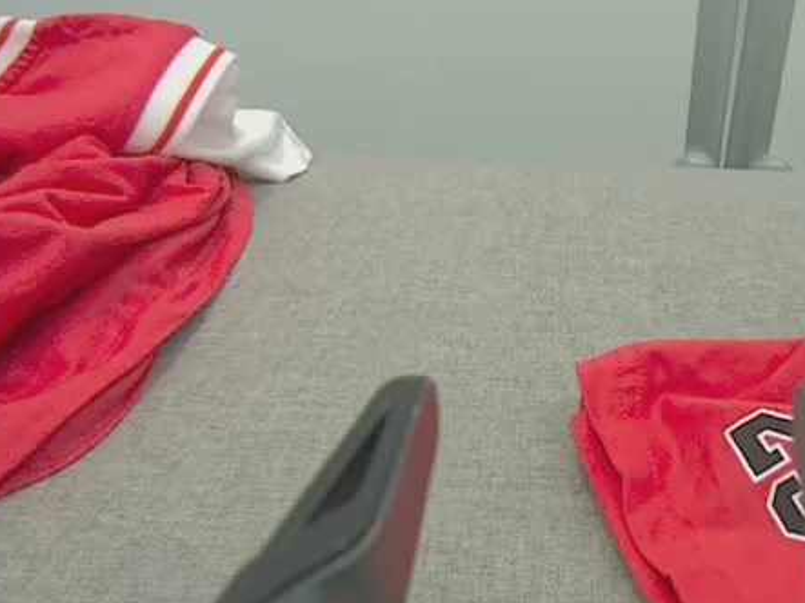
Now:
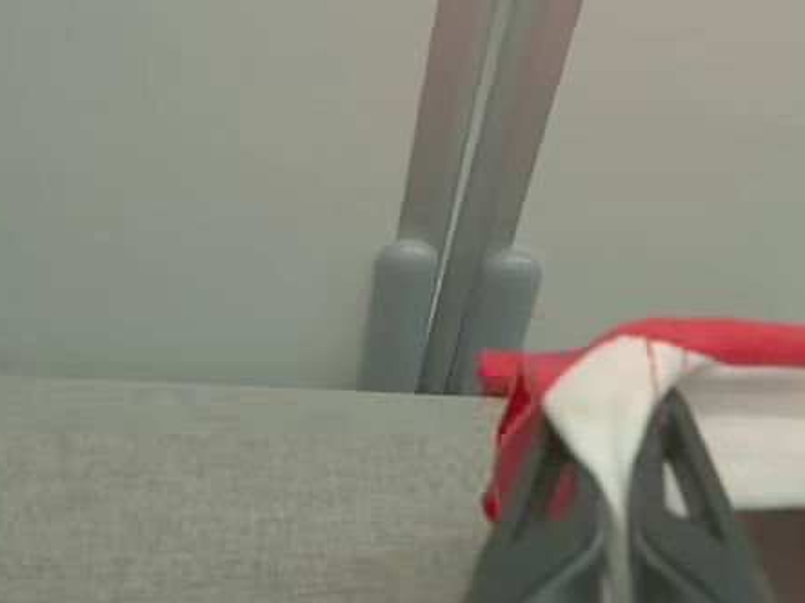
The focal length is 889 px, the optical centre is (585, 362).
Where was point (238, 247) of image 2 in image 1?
[575, 171]
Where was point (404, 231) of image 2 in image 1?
[689, 147]
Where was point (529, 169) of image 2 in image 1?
[777, 92]
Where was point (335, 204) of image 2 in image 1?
[638, 133]
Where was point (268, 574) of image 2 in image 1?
[610, 198]
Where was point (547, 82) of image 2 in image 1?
[784, 22]
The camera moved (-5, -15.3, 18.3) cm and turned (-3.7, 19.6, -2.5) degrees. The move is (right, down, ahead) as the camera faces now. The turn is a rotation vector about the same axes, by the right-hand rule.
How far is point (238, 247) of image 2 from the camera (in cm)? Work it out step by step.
Match in image 1: (575, 171)
Lens distortion: small
With the camera's turn undone = (575, 171) rotated by (3.7, -19.6, 2.5) degrees = (265, 88)
Parallax in y = 88 - 247 = -159 px
Pixels from centre = 88 - 362 = -274 px
Depth = (focal length × move down - pixels from centre × move ahead) / parallax = (889 × (-15.3) - (-274) × 18.3) / (-159) = (-13601.7 - (-5014.2)) / (-159) = -8587.5 / (-159) = 54.0 cm
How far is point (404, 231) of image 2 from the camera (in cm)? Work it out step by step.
Match in image 1: (689, 147)
Lens distortion: small
With the camera's turn undone = (689, 147) rotated by (3.7, -19.6, 2.5) degrees = (391, 78)
Parallax in y = 78 - 231 = -153 px
Pixels from centre = 78 - 362 = -284 px
Depth = (focal length × move down - pixels from centre × move ahead) / parallax = (889 × (-15.3) - (-284) × 18.3) / (-153) = (-13601.7 - (-5197.2)) / (-153) = -8404.5 / (-153) = 54.9 cm
